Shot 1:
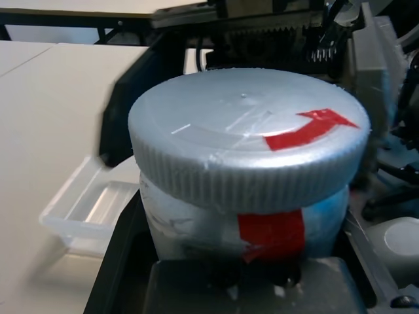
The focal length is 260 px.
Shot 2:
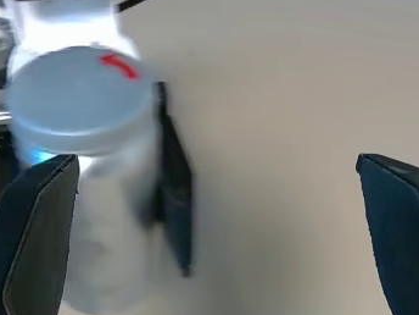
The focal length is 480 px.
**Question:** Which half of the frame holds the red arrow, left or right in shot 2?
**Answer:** left

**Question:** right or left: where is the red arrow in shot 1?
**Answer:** right

